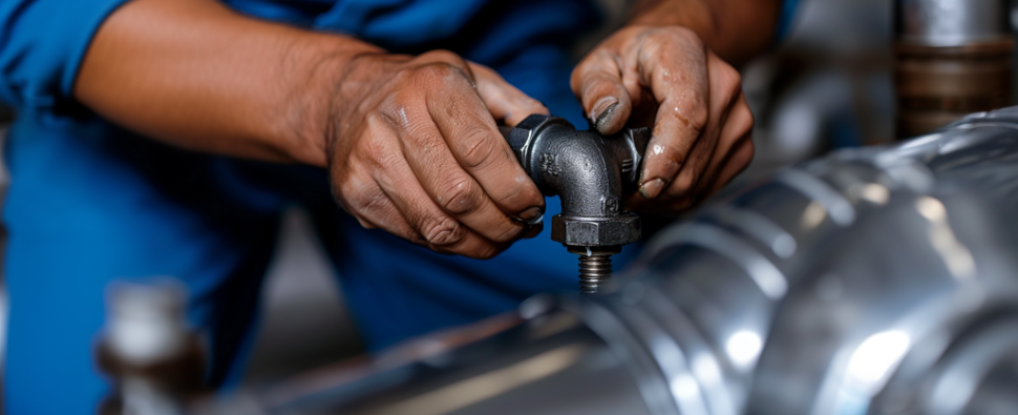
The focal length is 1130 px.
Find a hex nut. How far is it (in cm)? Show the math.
Position in the image: (596, 230)
Opposite edges: (551, 231), (639, 229)
Size in pixels = √((639 − 551)² + (231 − 229)²) = 88 px
True size ≈ 4.2 cm
Distance from the camera = focal length × true size / size in pixels = 1130 × 4.2 / 88 = 53.9 cm
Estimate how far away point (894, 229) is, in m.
0.423
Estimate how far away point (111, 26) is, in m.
0.672
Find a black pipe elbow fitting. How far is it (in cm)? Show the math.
Position in the image: (584, 186)
Opposite edges: (554, 117), (609, 276)
Size in pixels = √((609 − 554)² + (276 − 117)²) = 168 px
True size ≈ 8.1 cm
Distance from the camera = focal length × true size / size in pixels = 1130 × 8.1 / 168 = 54.5 cm
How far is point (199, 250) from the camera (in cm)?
79.7
